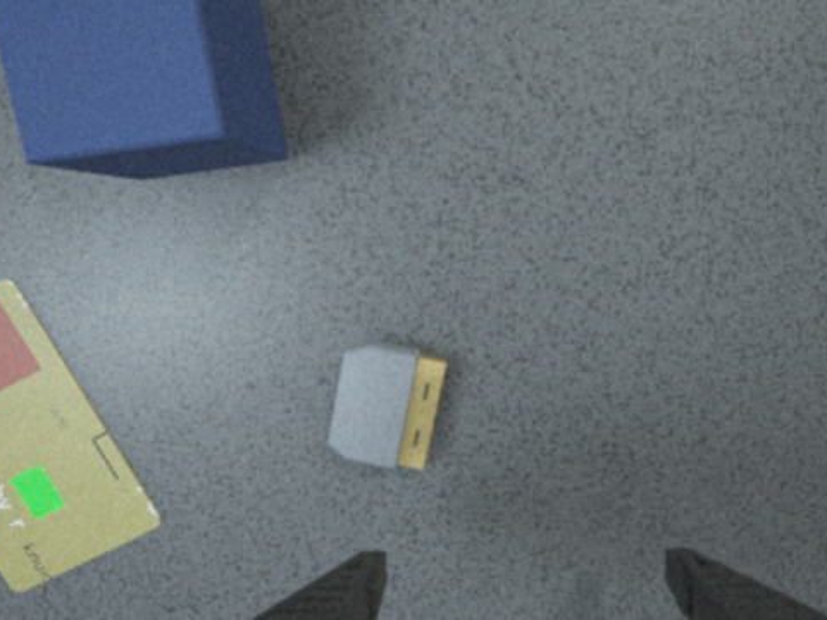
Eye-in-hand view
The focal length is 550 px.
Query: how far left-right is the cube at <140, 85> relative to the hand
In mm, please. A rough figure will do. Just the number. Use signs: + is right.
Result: -81
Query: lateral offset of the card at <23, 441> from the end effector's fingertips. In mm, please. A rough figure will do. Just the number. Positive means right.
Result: -150
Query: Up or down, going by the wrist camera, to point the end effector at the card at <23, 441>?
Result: up
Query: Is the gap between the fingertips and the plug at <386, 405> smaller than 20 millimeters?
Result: no
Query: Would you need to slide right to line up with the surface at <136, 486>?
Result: no
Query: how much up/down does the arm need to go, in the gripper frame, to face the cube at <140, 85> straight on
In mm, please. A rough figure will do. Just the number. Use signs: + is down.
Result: -116
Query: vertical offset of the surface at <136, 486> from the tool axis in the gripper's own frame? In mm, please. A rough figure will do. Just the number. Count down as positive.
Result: -8
